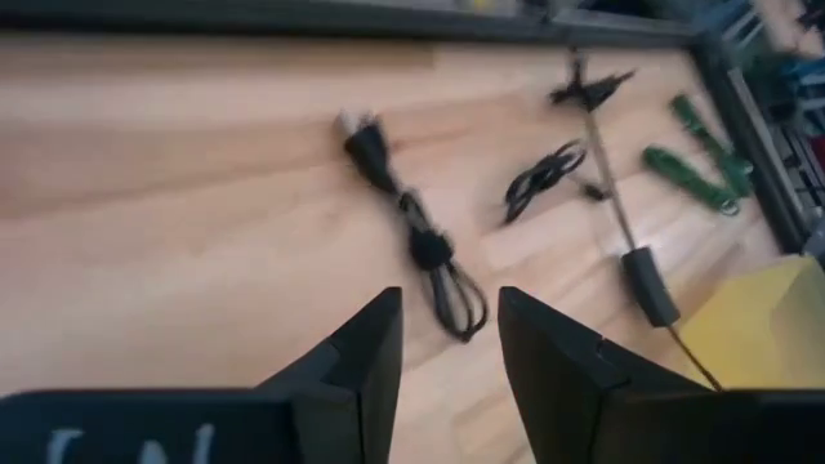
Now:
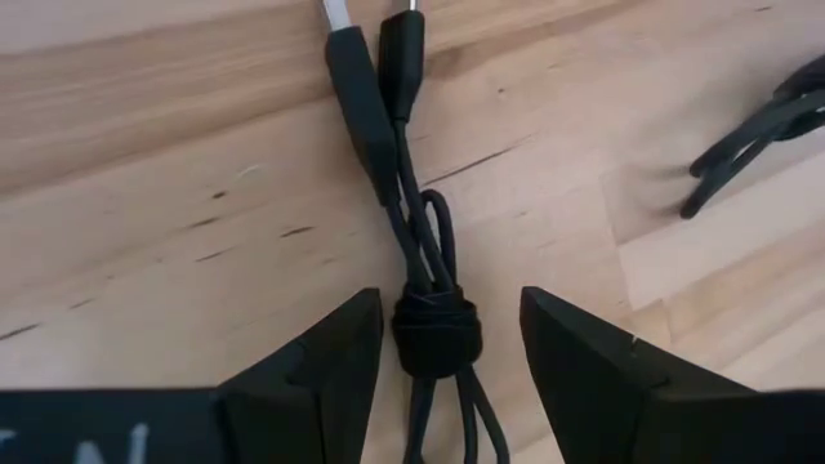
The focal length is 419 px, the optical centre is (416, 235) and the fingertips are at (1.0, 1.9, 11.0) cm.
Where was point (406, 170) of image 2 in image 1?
[395, 185]
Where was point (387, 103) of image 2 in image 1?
[378, 158]
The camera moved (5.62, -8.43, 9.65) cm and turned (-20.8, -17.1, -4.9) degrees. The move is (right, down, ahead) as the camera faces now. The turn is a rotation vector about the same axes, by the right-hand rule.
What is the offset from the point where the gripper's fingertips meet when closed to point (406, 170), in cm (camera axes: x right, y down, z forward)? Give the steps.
Match in image 1: (395, 185)
Lens distortion: small
Without the rotation = (395, 185) rotated by (20.8, 17.1, 4.9) degrees = (541, 14)
Parallax in y = 14 − 170 = -156 px
Pixels from centre = 14 − 235 = -221 px
Depth = (focal length × move down − pixels from centre × move ahead) / parallax = (419 × (-8.43) − (-221) × 9.65) / (-156) = (-3532.17 − (-2132.65)) / (-156) = -1399.52 / (-156) = 9.0 cm
Right of the camera = (x − centre x) × depth / focal length = (406 − 416) × 9.0 / 419 = -0.2 cm
Down from the camera = (y − centre y) × depth / focal length = (170 − 235) × 9.0 / 419 = -1.4 cm
From the fingertips = (right, down, depth) − fingertips = (-0.2, -1.4, 9.0) − (1.0, 1.9, 11.0) = (-1.2, -3.3, -2.0) cm
Between the fingers? no
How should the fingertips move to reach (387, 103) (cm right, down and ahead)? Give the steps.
Match in image 1: (378, 158)
Lens distortion: small
Without the rotation = (378, 158) rotated by (20.8, 17.1, 4.9) degrees = (525, -22)
Parallax in x = 525 − 387 = 138 px
Pixels from centre = 525 − 416 = 109 px
Depth = (focal length × move right − pixels from centre × move ahead) / parallax = (419 × 5.62 − 109 × 9.65) / 138 = (2354.78 − 1051.85) / 138 = 1302.93 / 138 = 9.4 cm
Right of the camera = (x − centre x) × depth / focal length = (387 − 416) × 9.4 / 419 = -0.7 cm
Down from the camera = (y − centre y) × depth / focal length = (103 − 235) × 9.4 / 419 = -3.0 cm
From the fingertips = (right, down, depth) − fingertips = (-0.7, -3.0, 9.4) − (1.0, 1.9, 11.0) = (-1.7, -4.9, -1.6) cm
Between the fingers? no
